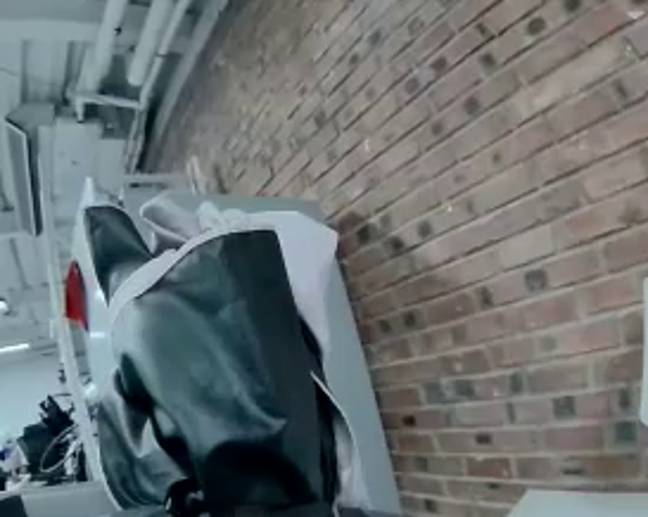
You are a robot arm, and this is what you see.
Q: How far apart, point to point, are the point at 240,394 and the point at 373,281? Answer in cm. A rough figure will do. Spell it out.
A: eighty-two centimetres
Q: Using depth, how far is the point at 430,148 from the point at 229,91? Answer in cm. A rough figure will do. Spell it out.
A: ninety centimetres
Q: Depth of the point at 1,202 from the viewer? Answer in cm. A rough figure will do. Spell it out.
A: two hundred sixteen centimetres
